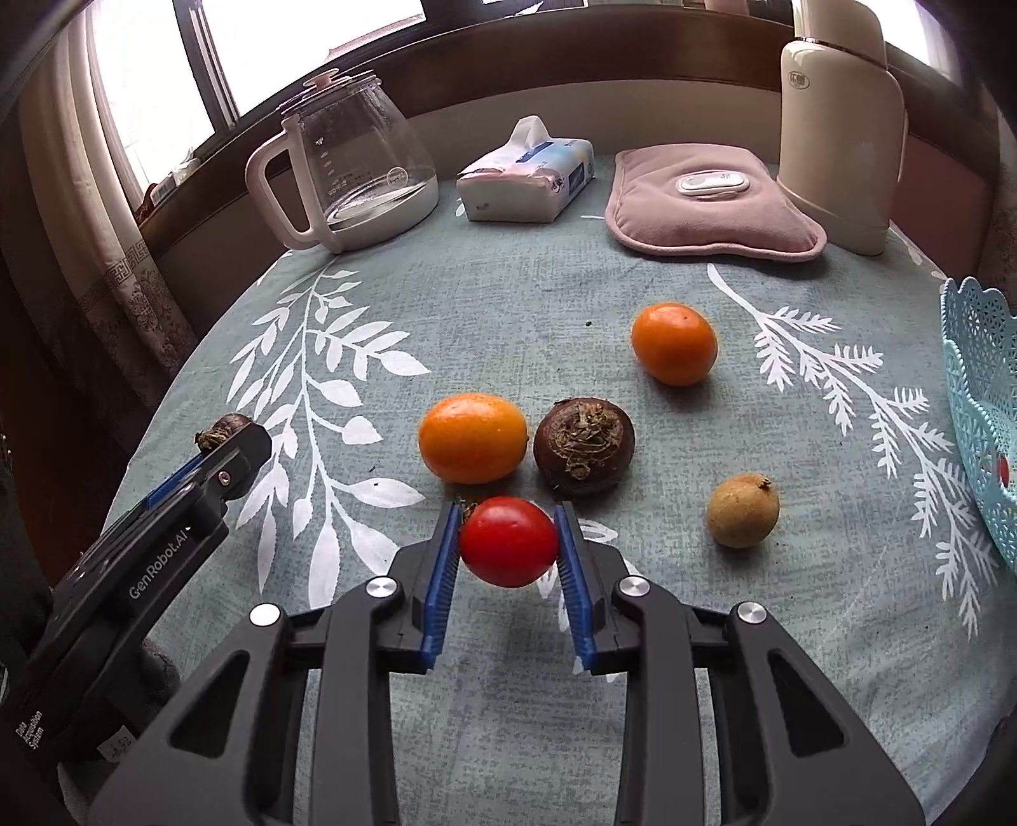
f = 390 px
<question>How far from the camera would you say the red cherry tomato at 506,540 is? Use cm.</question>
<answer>10.3 centimetres.</answer>
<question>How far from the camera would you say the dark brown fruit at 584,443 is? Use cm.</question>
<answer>14.4 centimetres.</answer>
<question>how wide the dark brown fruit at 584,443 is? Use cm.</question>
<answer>3.9 centimetres.</answer>
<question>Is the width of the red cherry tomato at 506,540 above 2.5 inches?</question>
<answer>No.</answer>
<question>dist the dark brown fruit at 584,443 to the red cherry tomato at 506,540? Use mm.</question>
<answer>56 millimetres.</answer>
